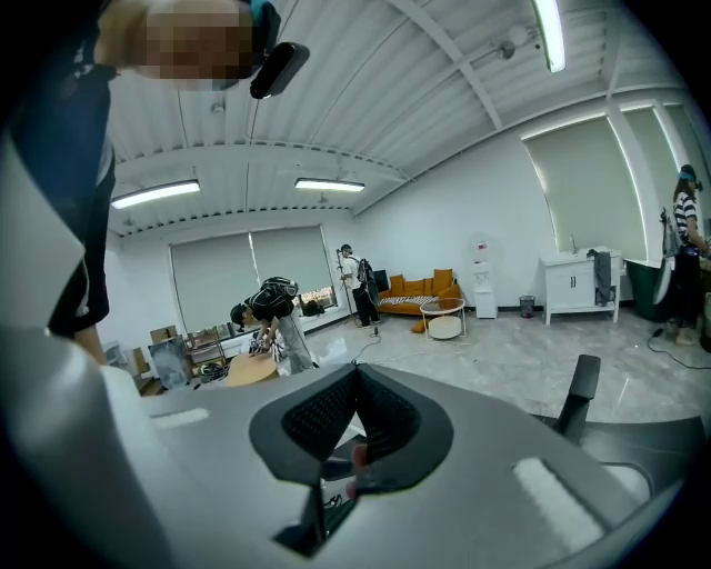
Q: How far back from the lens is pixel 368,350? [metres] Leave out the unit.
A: 2.22
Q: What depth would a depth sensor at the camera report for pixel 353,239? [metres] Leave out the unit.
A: 4.36
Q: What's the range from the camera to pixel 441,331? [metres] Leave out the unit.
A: 1.97
